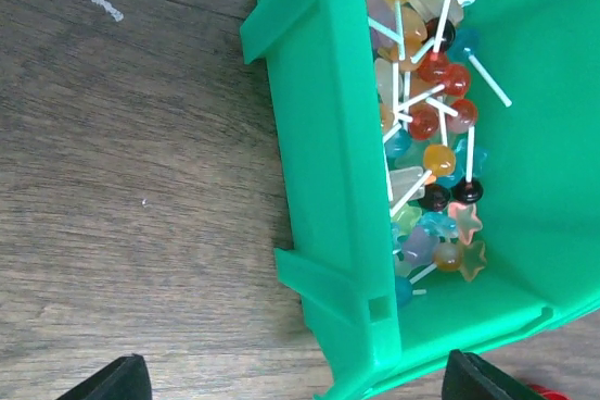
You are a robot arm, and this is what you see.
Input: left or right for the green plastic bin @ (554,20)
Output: Right.
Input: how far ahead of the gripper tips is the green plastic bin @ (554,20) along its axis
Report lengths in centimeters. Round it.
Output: 11 centimeters.
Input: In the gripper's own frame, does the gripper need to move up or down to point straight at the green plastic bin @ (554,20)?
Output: Up.
